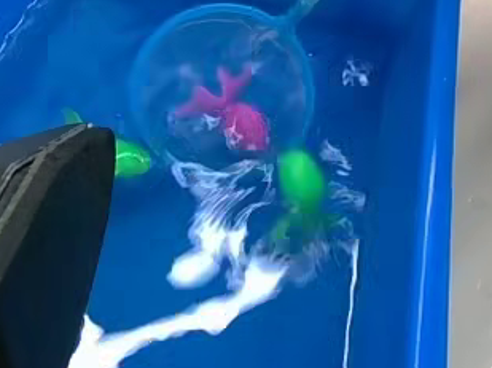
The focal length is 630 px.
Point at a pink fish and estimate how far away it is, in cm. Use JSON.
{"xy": [244, 126], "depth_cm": 22.9}
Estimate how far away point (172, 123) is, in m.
0.227
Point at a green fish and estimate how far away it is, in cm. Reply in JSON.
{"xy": [134, 160], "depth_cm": 21.1}
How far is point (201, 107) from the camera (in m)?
0.232
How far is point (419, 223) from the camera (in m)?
0.163
